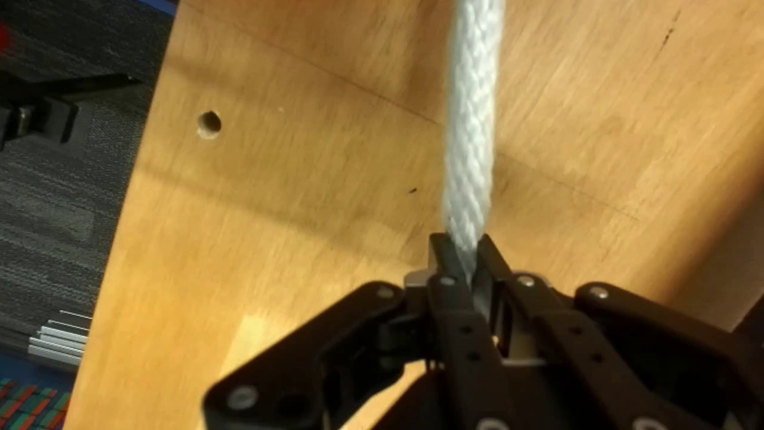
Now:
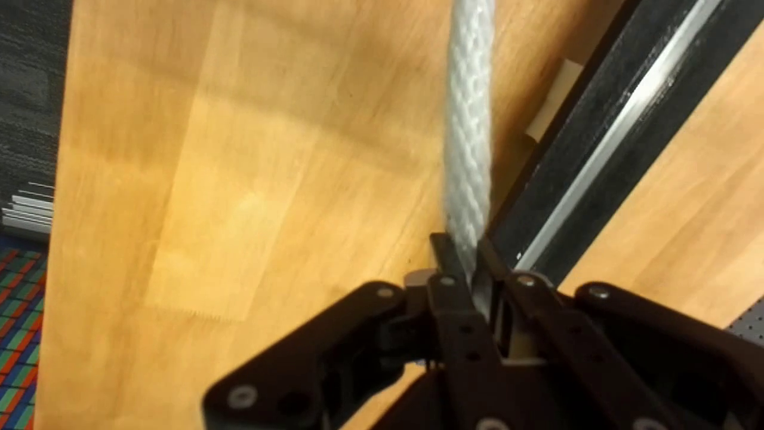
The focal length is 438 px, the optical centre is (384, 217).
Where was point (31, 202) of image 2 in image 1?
[59, 332]
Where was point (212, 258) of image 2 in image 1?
out of view
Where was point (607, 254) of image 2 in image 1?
out of view
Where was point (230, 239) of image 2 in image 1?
out of view
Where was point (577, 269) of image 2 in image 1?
out of view
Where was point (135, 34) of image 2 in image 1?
[139, 382]
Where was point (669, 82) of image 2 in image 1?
out of view
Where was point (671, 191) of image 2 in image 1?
out of view
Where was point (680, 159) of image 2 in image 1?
out of view
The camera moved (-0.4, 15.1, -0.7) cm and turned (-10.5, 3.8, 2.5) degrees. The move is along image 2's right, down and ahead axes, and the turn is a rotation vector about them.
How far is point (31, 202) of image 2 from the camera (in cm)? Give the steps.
In image 1: (59, 332)
Lens distortion: small
Without the rotation = (59, 332) rotated by (10.5, -3.8, -2.5) degrees = (28, 268)
Shift in y = 268 - 202 = 66 px
Pixels from centre = 268 - 217 = 51 px
Depth = (focal length * move down - pixels from centre * move ahead) / shift = (438 * 15.1 - 51 * (-0.7)) / 66 = (6613.8 - (-35.7)) / 66 = 6649.5 / 66 = 100.8 cm
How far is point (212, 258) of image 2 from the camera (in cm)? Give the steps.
In image 1: out of view, so can't triangulate
Depth by eye ~ 32.6 cm
